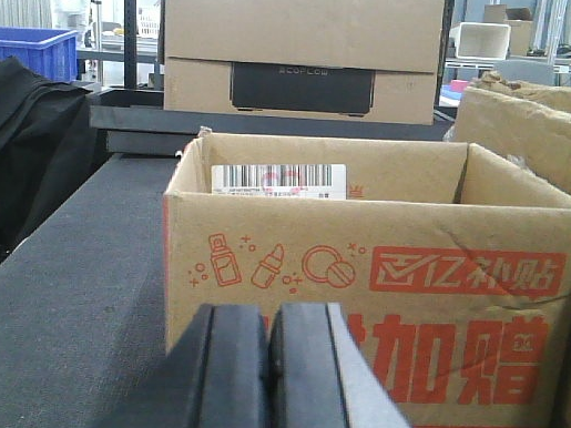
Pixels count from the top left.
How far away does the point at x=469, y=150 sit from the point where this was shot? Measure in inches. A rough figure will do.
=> 15 inches
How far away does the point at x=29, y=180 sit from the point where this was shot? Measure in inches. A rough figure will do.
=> 41 inches
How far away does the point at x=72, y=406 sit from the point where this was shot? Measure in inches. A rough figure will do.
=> 13 inches
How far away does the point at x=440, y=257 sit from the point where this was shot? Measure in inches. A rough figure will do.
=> 10 inches
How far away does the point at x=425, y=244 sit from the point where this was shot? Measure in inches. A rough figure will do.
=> 10 inches
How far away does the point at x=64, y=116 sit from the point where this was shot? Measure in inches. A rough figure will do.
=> 40 inches
